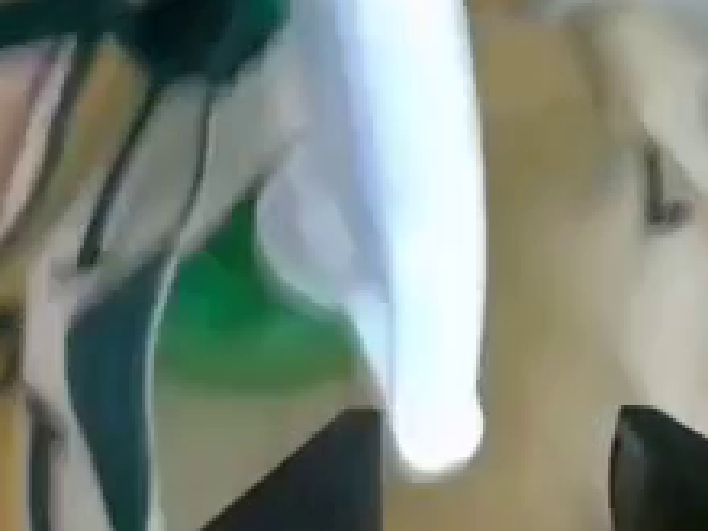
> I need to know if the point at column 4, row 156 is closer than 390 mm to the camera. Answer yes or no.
yes
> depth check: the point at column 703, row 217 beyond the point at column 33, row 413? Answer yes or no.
yes
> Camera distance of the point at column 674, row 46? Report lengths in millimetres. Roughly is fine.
around 216 mm
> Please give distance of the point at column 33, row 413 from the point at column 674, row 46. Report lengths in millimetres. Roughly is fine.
around 149 mm
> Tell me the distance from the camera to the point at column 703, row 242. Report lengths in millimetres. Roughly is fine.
around 209 mm
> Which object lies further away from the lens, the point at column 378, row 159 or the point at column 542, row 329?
the point at column 542, row 329
